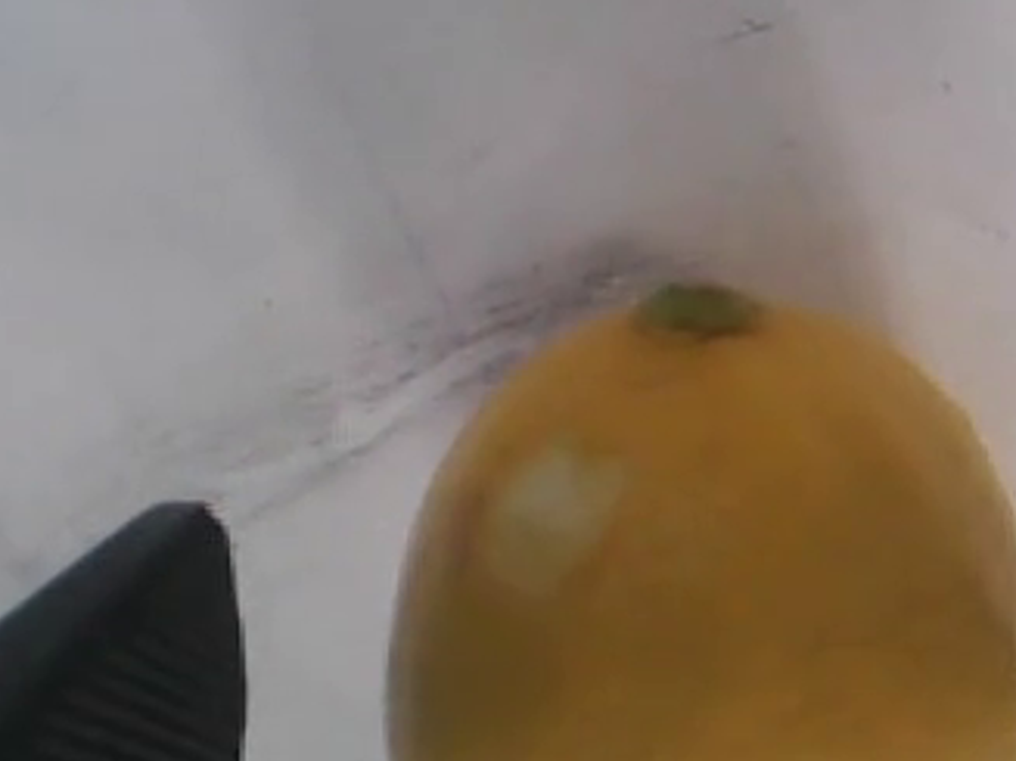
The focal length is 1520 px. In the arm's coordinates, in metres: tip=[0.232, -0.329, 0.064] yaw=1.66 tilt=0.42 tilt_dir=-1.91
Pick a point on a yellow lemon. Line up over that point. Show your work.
Yellow lemon: pixel (722, 703)
Spot straight below the gripper: (693, 609)
Gap right in the image ≈ 0.007 m
Gap up in the image ≈ 0.000 m
Image right, in the arm's axes = (cos(yaw), sin(yaw)) = (cos(1.66), sin(1.66)) = (-0.089, 0.996)
Image up, in the arm's axes = (-sin(yaw), cos(yaw)) = (-0.996, -0.089)
Move = gap right × image right + gap up × image up = 0.007 × (-0.089, 0.996) + 0.000 × (-0.996, -0.089) = (-0.001, 0.007) m
Target = tip + move = (0.232, -0.329) + (-0.001, 0.007) = (0.231, -0.322) m
Length of the move = √((-0.001)² + 0.007²) = 0.007 m
Lined up to begin with (within 0.02 m)? 0.007 < 0.02, so yes
